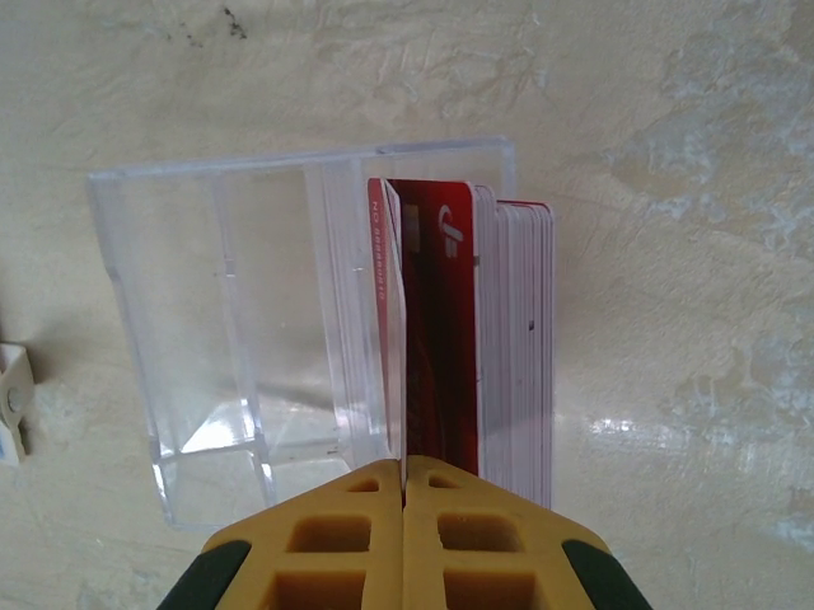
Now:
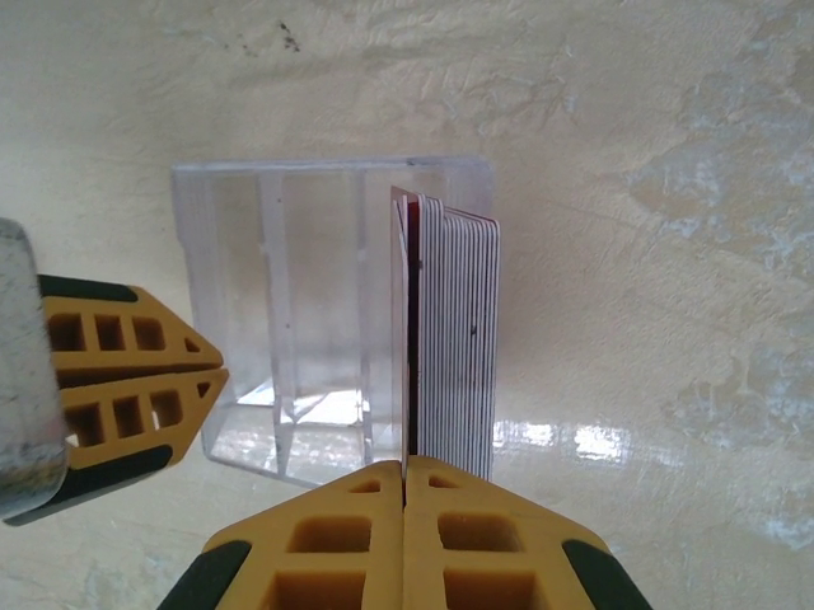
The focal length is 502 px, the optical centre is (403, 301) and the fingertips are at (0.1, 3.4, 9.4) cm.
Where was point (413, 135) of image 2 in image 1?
[374, 122]
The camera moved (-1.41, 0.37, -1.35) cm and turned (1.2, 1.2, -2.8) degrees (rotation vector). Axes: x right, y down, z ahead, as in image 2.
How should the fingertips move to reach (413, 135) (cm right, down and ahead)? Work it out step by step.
Match in image 1: (374, 122)
Lens distortion: small
Corrected for the turn = (374, 122) rotated by (-1.2, -1.2, 2.8) degrees = (372, 132)
Parallax in x = 372 - 413 = -41 px
Pixels from centre = 372 - 403 = -31 px
Depth = (focal length * move right - pixels from centre * move ahead) / parallax = (502 * (-1.41) - (-31) * (-1.35)) / (-41) = (-707.82 - 41.85) / (-41) = -749.67 / (-41) = 18.3 cm
Right of the camera = (x - centre x) * depth / focal length = (413 - 403) * 18.3 / 502 = 0.4 cm
Down from the camera = (y - centre y) * depth / focal length = (135 - 301) * 18.3 / 502 = -6.1 cm
Offset = (right, down, depth) - fingertips = (0.4, -6.1, 18.3) - (0.1, 3.4, 9.4) = (0.3, -9.5, 8.9) cm
If I closed now, would that point be between the fingertips? no
